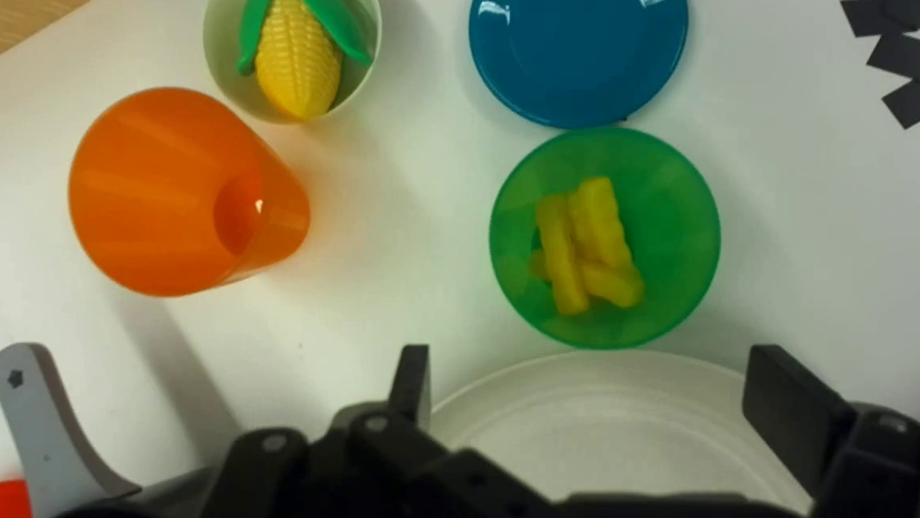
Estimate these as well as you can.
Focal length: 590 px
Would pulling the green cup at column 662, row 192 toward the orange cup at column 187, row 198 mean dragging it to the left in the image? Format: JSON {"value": "yes"}
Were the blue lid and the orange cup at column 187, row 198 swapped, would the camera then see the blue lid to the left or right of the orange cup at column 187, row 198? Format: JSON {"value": "left"}
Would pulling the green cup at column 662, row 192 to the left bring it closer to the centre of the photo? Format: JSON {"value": "yes"}
